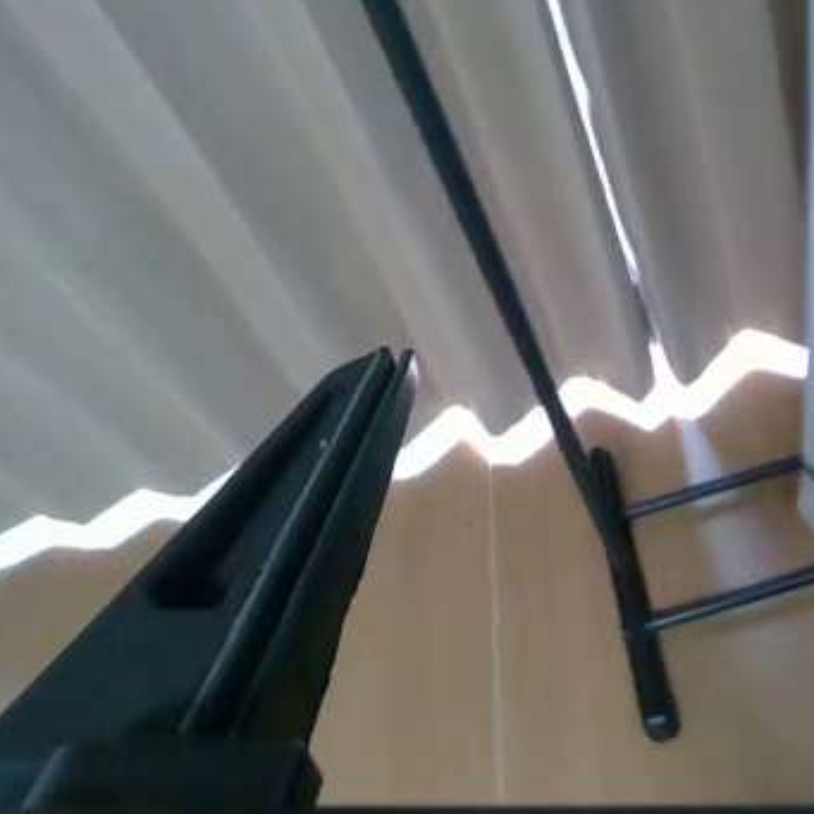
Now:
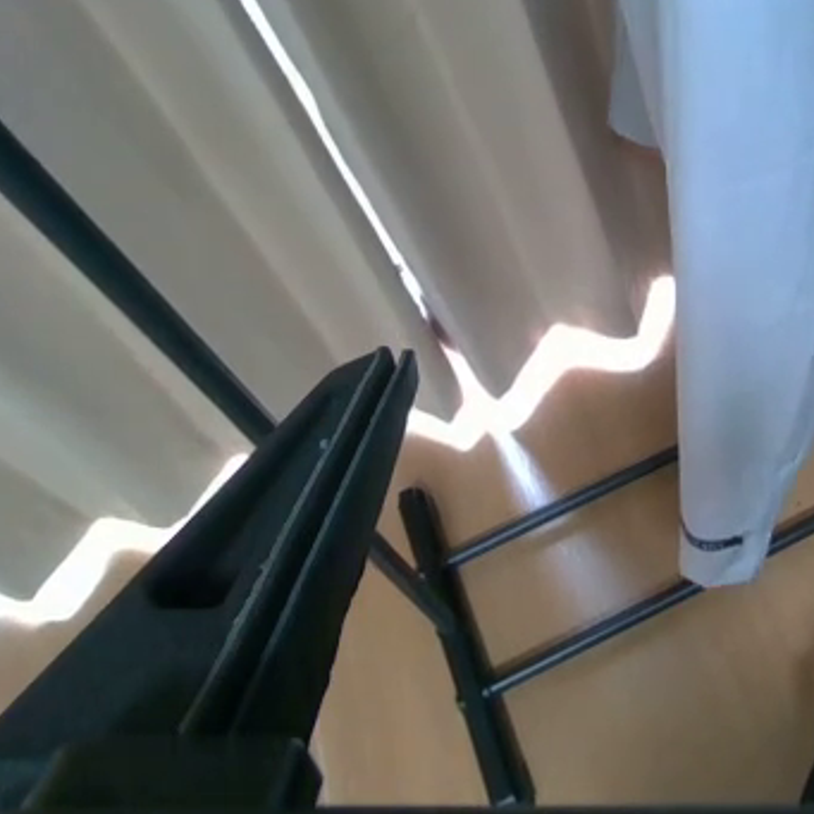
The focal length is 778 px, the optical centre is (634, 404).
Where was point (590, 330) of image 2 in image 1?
[778, 337]
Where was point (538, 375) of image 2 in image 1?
[724, 371]
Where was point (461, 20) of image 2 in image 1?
[714, 39]
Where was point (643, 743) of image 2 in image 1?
[785, 698]
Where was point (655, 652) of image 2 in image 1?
[806, 621]
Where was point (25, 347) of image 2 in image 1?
[332, 279]
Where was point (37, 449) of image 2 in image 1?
[317, 369]
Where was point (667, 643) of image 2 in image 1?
out of view
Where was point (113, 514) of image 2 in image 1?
hidden
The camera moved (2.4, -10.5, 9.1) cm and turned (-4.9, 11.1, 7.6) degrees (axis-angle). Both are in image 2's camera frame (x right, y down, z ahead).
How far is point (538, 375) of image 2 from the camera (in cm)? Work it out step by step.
Same point in image 1: (724, 371)
Lens distortion: small
Corrected for the turn = (724, 371) rotated by (4.9, -11.1, -7.6) degrees = (564, 302)
Parallax in y = 302 - 375 = -73 px
Pixels from centre = 302 - 404 = -102 px
Depth = (focal length · move down - pixels from centre · move ahead) / parallax = (778 · (-10.5) - (-102) · 9.1) / (-73) = (-8169 - (-928.2)) / (-73) = -7240.8 / (-73) = 99.2 cm
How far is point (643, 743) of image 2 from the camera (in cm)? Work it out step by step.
Same point in image 1: (785, 698)
Lens distortion: small
Corrected for the turn = (785, 698) rotated by (4.9, -11.1, -7.6) degrees = (662, 607)
Parallax in y = 607 - 743 = -136 px
Pixels from centre = 607 - 404 = 203 px
Depth = (focal length · move down - pixels from centre · move ahead) / parallax = (778 · (-10.5) - 203 · 9.1) / (-136) = (-8169 - 1847.3) / (-136) = -10016.3 / (-136) = 73.6 cm
